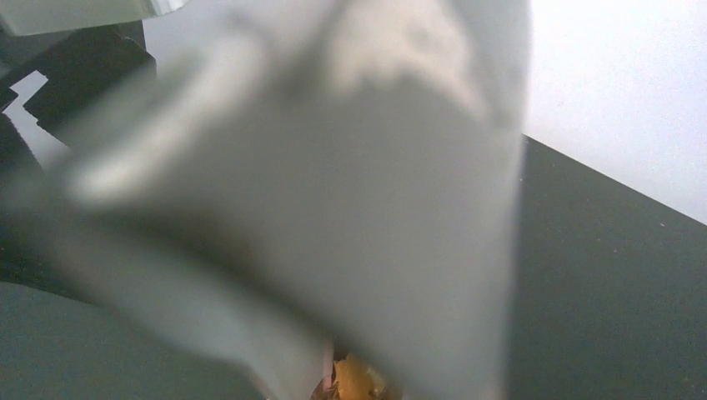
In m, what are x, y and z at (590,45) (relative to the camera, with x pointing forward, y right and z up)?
(0.462, 0.312, 0.202)

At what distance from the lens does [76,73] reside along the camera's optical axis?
5.53 inches

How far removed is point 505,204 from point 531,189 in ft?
0.18

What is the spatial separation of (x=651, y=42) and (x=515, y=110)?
173 millimetres

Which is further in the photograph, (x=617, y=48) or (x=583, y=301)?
(x=617, y=48)

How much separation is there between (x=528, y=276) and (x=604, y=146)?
267mm

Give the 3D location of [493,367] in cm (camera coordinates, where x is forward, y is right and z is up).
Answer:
(30.6, 12.2, -14.1)

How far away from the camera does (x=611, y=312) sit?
1.148 ft

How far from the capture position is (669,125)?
442 millimetres

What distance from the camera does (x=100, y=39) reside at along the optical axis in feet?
0.44

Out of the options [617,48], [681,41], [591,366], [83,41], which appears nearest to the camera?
[83,41]

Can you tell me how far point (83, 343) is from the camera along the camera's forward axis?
29.8cm

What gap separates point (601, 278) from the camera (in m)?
0.38

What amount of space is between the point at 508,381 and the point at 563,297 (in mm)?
115

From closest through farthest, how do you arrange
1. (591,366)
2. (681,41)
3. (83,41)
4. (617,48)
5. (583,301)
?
(83,41)
(591,366)
(583,301)
(681,41)
(617,48)

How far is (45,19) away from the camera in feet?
0.31

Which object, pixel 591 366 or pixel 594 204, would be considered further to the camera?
pixel 594 204

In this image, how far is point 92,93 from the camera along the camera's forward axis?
14.7cm

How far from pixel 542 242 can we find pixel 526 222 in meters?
0.03

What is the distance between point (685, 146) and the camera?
440 mm

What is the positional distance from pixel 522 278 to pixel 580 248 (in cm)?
9.3

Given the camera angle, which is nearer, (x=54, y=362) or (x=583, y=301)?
(x=54, y=362)

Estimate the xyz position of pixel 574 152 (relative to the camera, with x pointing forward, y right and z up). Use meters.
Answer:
(0.538, 0.339, 0.073)
